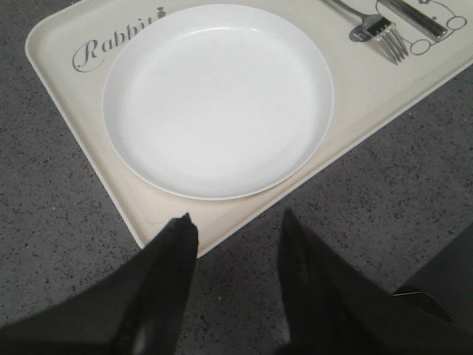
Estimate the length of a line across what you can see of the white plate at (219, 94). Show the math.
Real size ≈ 18.4 cm
Edge pixels: (103, 102), (332, 102)
Apparent size = 332 - 103 = 229 px
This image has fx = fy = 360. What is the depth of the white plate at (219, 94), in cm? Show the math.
Depth = focal length · real size / apparent size = 360 · 18.4 / 229 = 28.9 cm
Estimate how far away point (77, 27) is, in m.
0.350
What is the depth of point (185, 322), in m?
0.242
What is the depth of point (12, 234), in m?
0.271
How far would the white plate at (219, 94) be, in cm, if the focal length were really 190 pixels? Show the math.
Depth = focal length · real size / apparent size = 190 · 18.4 / 229 = 15.3 cm
